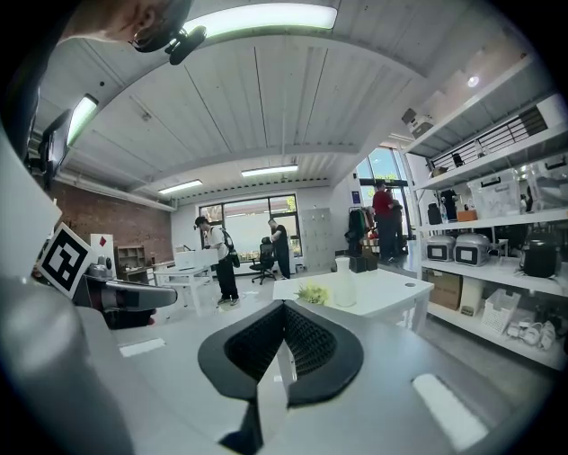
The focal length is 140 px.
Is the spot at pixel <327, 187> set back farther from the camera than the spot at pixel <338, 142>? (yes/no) Yes.
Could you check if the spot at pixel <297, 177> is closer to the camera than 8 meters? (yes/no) Yes.
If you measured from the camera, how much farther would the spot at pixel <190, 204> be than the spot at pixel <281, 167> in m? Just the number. 1.61
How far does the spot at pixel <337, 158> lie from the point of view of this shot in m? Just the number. 3.09
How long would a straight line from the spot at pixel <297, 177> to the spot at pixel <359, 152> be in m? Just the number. 1.96
